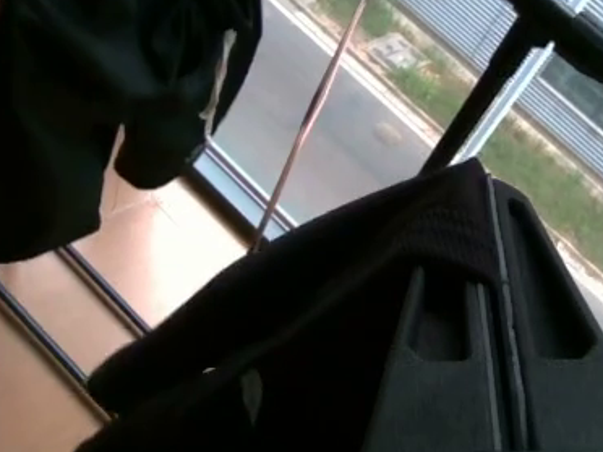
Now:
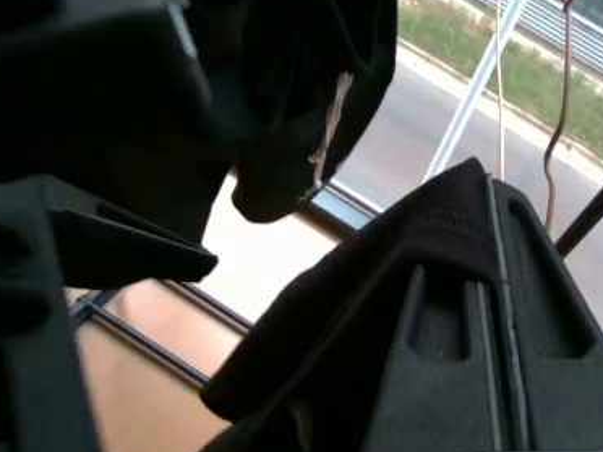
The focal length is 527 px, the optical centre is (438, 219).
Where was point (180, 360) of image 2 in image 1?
[49, 336]
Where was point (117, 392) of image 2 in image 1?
out of view
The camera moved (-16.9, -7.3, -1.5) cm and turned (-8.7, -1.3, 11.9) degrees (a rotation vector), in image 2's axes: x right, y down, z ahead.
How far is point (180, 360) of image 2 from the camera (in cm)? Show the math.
In image 1: (49, 336)
Lens distortion: too large to triangulate
Depth by eye ≈ 116.1 cm
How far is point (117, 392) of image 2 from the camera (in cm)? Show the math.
In image 1: out of view, so can't triangulate
Depth by eye ≈ 108.9 cm
